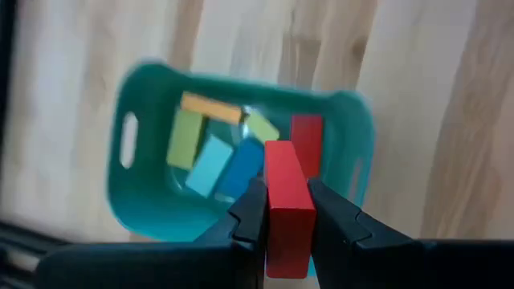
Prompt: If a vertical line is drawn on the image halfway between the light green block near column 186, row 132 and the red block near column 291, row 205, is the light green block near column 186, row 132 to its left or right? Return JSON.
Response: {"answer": "left"}

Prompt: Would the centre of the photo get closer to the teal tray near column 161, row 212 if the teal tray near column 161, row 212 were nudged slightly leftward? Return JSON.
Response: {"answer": "no"}

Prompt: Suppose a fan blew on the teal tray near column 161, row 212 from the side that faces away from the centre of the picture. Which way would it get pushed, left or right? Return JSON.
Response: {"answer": "right"}

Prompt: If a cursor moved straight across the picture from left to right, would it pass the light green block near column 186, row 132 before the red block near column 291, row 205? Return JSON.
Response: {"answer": "yes"}

